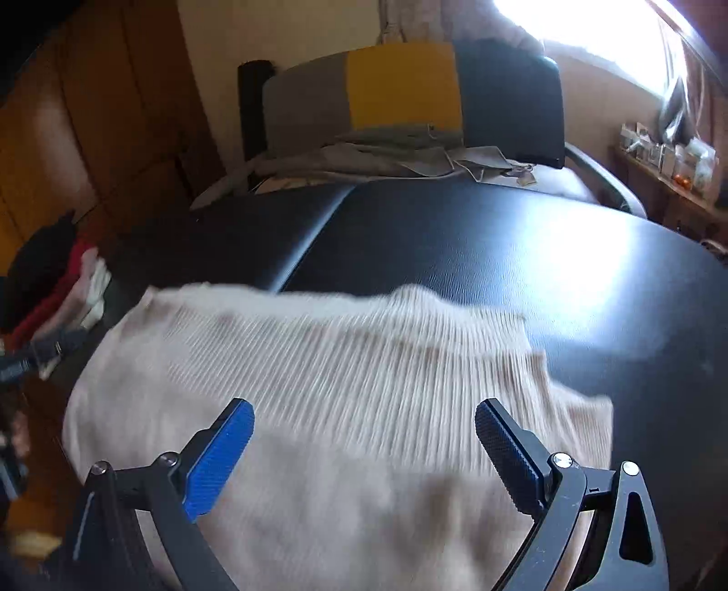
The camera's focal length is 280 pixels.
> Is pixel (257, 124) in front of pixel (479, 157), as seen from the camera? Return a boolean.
False
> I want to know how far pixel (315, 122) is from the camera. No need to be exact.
32in.
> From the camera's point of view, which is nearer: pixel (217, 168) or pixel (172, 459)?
Pixel (172, 459).
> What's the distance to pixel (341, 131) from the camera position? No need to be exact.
32in.
